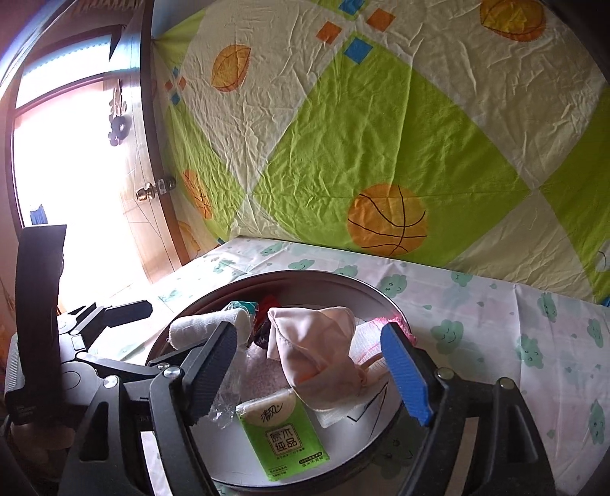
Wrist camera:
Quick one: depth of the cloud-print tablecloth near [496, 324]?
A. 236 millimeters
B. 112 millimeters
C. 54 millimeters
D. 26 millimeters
A.
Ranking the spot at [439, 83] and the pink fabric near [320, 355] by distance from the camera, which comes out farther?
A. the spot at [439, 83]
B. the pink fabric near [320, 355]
A.
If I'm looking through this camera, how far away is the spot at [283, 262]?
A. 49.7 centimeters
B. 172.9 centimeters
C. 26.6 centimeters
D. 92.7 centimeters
A.
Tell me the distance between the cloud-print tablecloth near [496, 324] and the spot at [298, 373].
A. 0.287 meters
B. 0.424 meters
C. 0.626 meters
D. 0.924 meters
A.
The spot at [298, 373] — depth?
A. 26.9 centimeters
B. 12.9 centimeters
B.
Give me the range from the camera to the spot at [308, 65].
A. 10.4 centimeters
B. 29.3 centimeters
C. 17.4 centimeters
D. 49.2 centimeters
B.
